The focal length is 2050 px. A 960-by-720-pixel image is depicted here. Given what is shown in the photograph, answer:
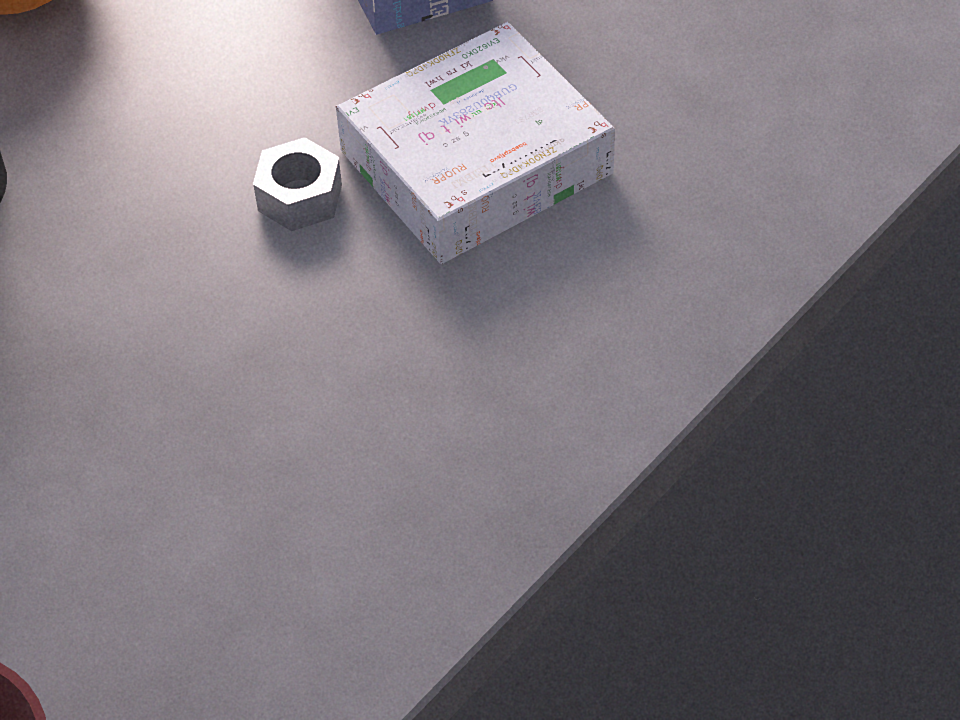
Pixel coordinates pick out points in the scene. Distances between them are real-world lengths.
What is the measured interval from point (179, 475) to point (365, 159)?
0.528ft

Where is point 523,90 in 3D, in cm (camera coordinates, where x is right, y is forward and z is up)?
(1.8, 84.7, 11.1)

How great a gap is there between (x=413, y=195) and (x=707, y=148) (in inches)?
5.23

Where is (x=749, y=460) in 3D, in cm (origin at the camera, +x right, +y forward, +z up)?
(22.8, 173.8, -8.5)

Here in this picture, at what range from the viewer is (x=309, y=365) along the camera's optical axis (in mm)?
799

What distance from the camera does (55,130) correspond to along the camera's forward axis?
0.880 metres

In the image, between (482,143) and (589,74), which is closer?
(482,143)

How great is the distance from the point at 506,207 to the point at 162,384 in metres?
0.155

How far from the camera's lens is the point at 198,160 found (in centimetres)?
86.7

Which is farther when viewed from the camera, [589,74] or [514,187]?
[589,74]

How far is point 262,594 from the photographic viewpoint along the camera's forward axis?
0.737 metres

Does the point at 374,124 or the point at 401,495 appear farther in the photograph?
the point at 374,124

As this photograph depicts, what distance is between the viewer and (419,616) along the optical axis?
730 mm

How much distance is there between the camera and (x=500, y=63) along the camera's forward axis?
0.857m

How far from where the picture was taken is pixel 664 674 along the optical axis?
5.304ft

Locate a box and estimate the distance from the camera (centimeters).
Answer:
(475, 141), 83.0 centimeters

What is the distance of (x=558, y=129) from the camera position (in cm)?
83.3

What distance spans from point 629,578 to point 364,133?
895 millimetres
